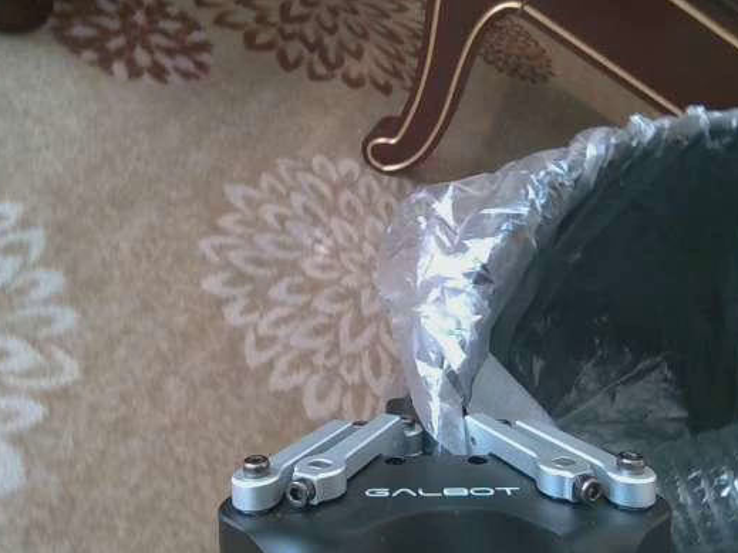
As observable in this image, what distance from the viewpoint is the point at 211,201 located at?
703mm

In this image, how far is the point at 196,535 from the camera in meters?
0.488

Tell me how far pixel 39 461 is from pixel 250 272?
28.3 centimetres

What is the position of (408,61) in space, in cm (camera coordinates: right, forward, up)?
(7.8, 108.3, 41.6)

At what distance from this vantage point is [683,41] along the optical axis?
0.594 m

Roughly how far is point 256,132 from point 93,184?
240 mm

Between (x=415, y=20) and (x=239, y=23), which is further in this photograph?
(x=415, y=20)

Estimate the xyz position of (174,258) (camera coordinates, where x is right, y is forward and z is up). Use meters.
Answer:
(-0.217, 0.637, 0.020)

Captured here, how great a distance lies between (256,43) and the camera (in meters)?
0.925

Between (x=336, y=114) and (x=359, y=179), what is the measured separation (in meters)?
0.140

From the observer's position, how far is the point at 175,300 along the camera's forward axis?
0.608m

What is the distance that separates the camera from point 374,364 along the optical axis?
66.0cm

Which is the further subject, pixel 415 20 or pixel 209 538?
pixel 415 20

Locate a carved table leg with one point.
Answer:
(435, 73)

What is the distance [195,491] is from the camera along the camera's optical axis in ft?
1.667

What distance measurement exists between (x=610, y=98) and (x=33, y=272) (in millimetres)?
1336

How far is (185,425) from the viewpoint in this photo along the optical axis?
1.763 ft

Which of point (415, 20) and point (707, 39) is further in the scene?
point (415, 20)
